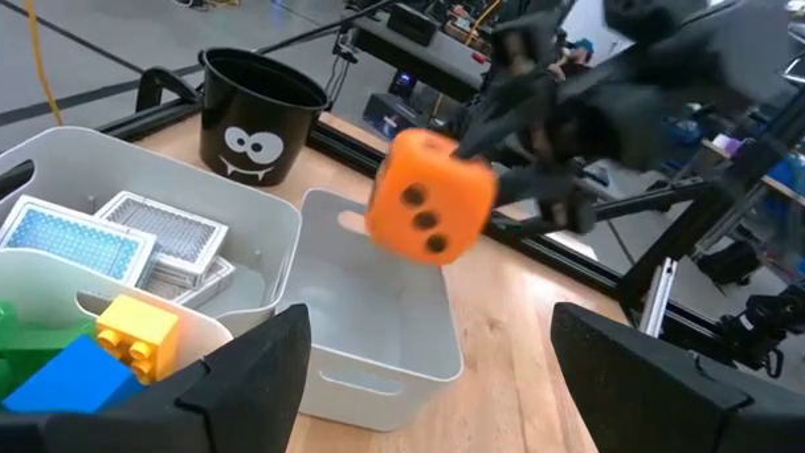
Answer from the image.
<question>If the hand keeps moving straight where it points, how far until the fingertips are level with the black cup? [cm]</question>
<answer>About 38.0 centimeters.</answer>
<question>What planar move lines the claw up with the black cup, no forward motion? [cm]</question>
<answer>Left by 17.1 centimeters / up by 2.3 centimeters.</answer>
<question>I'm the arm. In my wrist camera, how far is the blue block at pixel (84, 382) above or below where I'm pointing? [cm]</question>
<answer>Down by 6.8 centimeters.</answer>
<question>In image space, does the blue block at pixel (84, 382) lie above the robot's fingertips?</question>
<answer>No.</answer>
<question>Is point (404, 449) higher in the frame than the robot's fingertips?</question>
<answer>No.</answer>
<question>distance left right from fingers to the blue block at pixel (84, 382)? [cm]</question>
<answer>Left by 14.7 centimeters.</answer>
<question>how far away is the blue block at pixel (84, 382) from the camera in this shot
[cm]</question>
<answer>About 19.0 centimeters.</answer>
